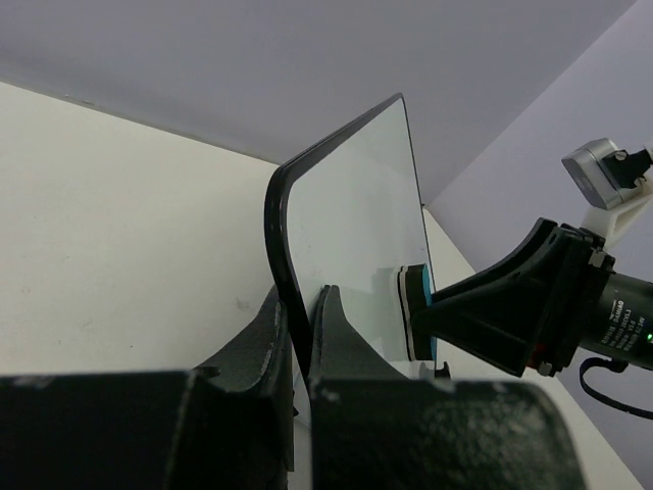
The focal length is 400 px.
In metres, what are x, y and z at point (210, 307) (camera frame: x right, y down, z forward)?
(-0.099, 0.051, 0.350)

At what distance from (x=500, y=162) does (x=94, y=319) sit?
0.847 meters

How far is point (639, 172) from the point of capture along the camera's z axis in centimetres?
24.3

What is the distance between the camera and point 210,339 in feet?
1.074

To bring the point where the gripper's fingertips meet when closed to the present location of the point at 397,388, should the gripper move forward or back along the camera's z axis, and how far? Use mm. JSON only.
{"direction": "back", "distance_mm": 115}

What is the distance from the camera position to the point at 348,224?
0.605ft

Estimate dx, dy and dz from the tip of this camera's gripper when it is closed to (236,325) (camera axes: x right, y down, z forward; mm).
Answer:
(-73, 49, 204)

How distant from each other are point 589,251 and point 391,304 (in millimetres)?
128

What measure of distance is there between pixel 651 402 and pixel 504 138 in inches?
22.28

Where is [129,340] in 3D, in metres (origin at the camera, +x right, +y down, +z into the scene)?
(-0.139, 0.064, 0.283)

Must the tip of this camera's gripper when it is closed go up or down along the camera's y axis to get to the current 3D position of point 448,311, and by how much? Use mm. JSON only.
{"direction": "down", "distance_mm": 28}

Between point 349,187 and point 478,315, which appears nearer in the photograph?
point 349,187

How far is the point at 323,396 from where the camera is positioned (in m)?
0.035

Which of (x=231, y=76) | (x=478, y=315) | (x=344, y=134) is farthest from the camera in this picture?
(x=231, y=76)

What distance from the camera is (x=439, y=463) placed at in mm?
31

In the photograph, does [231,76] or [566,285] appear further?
[231,76]

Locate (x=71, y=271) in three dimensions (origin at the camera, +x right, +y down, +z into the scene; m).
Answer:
(-0.186, 0.016, 0.293)

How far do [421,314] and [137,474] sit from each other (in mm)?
284

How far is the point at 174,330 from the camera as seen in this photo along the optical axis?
312 millimetres

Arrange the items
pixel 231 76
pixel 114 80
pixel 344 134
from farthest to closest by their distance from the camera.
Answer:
pixel 231 76 → pixel 114 80 → pixel 344 134

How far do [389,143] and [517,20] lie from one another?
0.540m

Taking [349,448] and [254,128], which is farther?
[254,128]

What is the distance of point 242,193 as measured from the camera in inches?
20.03

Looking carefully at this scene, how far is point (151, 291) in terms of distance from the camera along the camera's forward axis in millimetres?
323

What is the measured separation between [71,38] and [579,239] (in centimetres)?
50.9

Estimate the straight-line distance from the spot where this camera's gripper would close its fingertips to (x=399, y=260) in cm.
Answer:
16.8

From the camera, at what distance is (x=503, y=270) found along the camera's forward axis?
313 mm
